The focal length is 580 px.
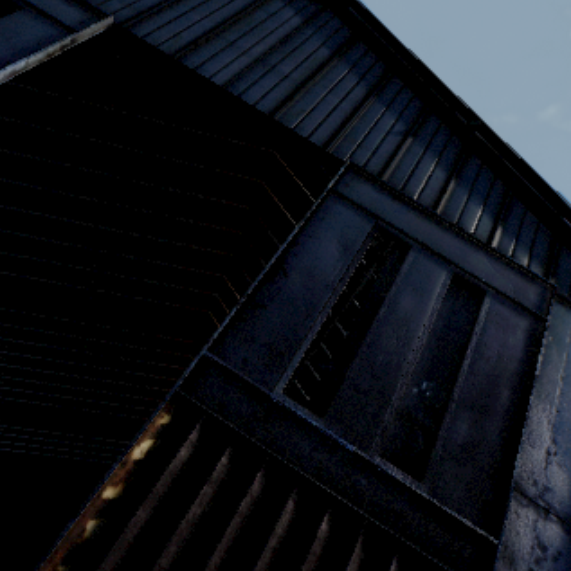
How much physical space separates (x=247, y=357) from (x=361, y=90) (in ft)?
26.7

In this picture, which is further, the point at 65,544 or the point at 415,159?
the point at 415,159

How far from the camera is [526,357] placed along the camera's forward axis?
9785 mm

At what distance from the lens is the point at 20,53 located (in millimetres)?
10229

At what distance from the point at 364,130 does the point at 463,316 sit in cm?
480

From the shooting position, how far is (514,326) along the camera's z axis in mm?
10132

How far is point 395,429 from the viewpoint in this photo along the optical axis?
27.1ft

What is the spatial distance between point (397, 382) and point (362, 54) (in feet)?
30.7

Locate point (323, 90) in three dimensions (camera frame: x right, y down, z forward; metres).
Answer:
(0.84, -4.35, 12.99)

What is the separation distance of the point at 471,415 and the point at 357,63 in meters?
9.23

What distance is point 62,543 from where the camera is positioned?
589 centimetres

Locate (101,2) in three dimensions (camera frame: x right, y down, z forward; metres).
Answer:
(-3.94, -6.05, 12.27)

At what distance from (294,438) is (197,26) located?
974cm

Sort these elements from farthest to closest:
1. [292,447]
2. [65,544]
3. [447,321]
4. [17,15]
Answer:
[17,15]
[447,321]
[292,447]
[65,544]

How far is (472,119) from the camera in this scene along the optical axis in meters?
13.8

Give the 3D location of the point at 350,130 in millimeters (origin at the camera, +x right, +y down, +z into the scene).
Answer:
(1379, -3298, 12399)

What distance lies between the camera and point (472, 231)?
11.7 m

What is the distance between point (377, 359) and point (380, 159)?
510 cm

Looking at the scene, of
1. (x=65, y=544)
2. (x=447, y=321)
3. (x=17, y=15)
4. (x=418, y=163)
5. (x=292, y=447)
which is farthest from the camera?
(x=418, y=163)

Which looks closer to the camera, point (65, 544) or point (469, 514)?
point (65, 544)

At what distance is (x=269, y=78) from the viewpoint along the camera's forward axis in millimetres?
12595

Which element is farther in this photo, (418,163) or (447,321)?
(418,163)

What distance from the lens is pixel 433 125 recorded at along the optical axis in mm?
13618
